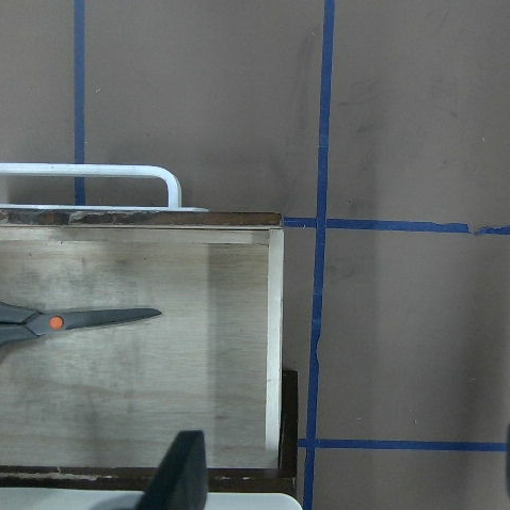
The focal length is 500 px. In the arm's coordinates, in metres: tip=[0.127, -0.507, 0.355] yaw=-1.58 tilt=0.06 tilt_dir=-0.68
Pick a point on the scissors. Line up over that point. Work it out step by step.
Scissors: pixel (1, 324)
Going straight down, the gripper lands at: (318, 292)
Gap right in the picture ≈ -0.252 m
Gap up in the picture ≈ -0.003 m
Picture right, in the arm's axes = (cos(yaw), sin(yaw)) = (cos(-1.58), sin(-1.58)) = (-0.009, -1.000)
Picture up, in the arm's axes = (-sin(yaw), cos(yaw)) = (1.000, -0.009)
Move = gap right × picture right + gap up × picture up = -0.252 × (-0.009, -1.000) + (-0.003) × (1.000, -0.009) = (-0.001, 0.252) m
New position = tip + move = (0.127, -0.507) + (-0.001, 0.252) = (0.126, -0.255) m
Length of the move = √((-0.001)² + 0.252²) = 0.252 m
Lined up before moving (within 0.02 m)? 0.252 ≥ 0.02, so no
